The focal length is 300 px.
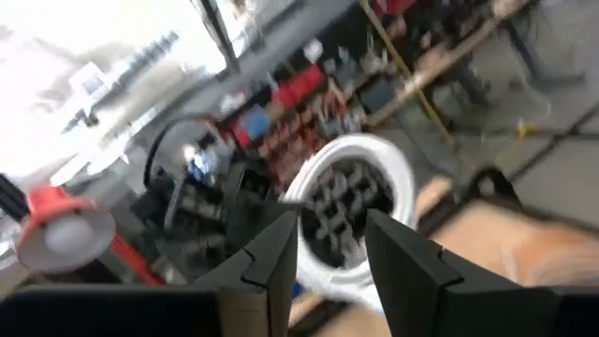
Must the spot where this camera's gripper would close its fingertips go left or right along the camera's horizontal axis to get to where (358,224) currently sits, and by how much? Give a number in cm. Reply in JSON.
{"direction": "right", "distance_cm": 3.5}

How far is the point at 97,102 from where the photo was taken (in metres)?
3.733

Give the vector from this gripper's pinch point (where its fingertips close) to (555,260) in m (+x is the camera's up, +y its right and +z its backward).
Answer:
(-0.106, 0.347, -0.311)

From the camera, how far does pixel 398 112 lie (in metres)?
2.948

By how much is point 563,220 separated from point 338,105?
7.272ft

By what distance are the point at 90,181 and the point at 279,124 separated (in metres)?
3.039

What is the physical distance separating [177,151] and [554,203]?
398.5cm

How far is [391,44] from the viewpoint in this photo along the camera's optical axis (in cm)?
264.1

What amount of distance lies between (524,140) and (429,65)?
994 millimetres

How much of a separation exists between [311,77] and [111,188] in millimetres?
3240

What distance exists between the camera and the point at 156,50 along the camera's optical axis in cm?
367.2

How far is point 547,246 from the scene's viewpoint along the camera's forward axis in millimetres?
443

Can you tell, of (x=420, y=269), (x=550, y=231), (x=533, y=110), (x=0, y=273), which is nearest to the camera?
(x=420, y=269)

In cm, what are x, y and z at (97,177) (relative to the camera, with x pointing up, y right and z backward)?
(-7.9, -272.2, -403.9)

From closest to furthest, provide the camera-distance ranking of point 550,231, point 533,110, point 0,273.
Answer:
point 550,231, point 533,110, point 0,273

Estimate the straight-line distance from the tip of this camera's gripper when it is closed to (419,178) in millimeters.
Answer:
3048

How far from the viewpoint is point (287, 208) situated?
265 millimetres

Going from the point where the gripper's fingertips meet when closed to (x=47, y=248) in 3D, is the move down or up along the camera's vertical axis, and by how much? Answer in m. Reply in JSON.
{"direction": "down", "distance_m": 0.095}

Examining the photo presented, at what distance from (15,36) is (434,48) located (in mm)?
3813

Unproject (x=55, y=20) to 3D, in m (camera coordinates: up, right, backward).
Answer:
(1.454, -2.352, -2.884)

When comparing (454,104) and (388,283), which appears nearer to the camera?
(388,283)

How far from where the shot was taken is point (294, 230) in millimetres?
88

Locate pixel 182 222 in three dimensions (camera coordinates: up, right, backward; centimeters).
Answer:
(-4.7, -10.8, -27.8)

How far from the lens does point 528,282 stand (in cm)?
42.0

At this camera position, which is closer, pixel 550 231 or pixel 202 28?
pixel 550 231

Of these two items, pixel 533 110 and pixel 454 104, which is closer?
pixel 533 110

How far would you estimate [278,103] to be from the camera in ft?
8.402
